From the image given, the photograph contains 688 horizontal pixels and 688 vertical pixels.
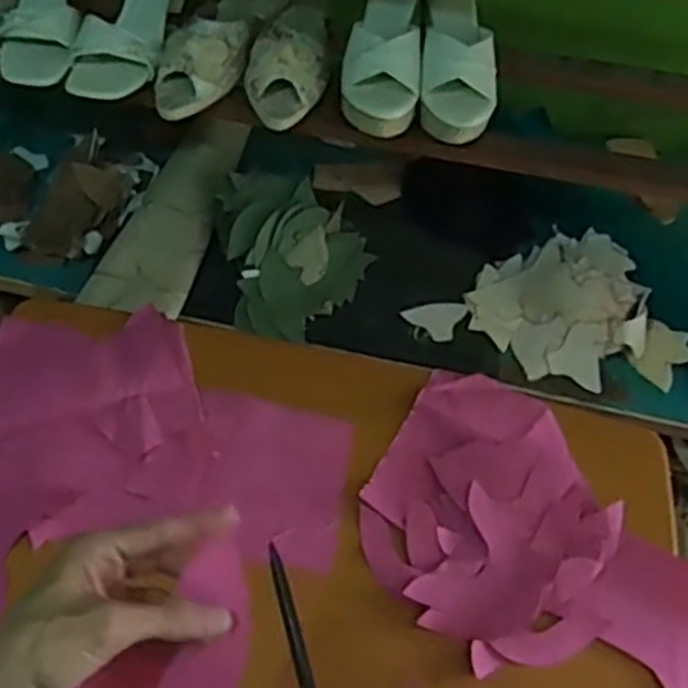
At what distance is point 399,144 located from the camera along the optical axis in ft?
3.063

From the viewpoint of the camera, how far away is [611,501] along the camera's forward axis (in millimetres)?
845

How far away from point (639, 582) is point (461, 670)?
195 millimetres

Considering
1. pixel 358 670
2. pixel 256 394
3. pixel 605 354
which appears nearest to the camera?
pixel 358 670

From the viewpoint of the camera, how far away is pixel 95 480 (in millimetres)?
798

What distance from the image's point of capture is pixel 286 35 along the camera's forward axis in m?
0.876

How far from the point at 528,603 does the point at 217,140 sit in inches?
28.64

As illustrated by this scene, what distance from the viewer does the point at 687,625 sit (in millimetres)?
792

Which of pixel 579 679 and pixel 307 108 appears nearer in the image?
pixel 579 679

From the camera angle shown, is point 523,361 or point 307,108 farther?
point 523,361

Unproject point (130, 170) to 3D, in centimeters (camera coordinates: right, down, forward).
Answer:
(-29.6, -24.1, 112.8)

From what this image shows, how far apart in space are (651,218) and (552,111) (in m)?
0.215

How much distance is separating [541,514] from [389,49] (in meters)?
0.496

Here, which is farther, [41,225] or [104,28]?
[41,225]

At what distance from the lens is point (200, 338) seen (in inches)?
36.08

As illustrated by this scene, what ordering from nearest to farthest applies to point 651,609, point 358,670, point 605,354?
1. point 358,670
2. point 651,609
3. point 605,354

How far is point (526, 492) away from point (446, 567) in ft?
0.375

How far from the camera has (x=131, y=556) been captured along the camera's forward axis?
1.503ft

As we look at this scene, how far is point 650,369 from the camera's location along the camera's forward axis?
105.9 centimetres

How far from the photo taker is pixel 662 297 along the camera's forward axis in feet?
3.588

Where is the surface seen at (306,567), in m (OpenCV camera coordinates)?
(-0.036, 0.206, 0.770)

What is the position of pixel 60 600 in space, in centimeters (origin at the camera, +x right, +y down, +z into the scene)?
(-14.6, 13.2, 42.2)

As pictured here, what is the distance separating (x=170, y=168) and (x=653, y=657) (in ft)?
2.609
